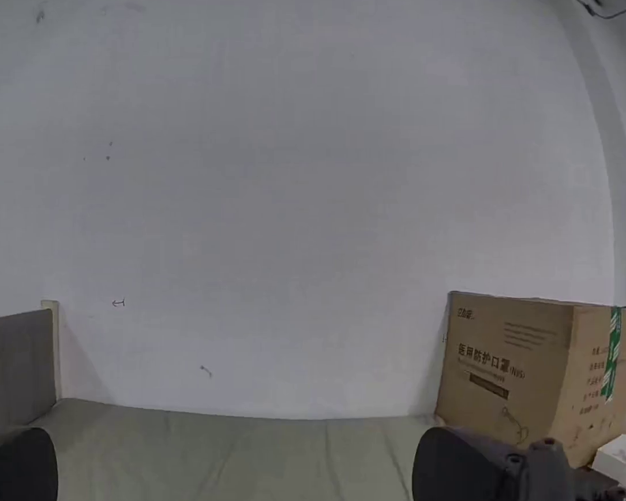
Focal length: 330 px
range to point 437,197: 1.28m
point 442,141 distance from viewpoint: 1.31m
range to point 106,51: 1.05m
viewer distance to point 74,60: 1.01m
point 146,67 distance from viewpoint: 1.09m
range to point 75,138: 1.00m
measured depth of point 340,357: 1.16m
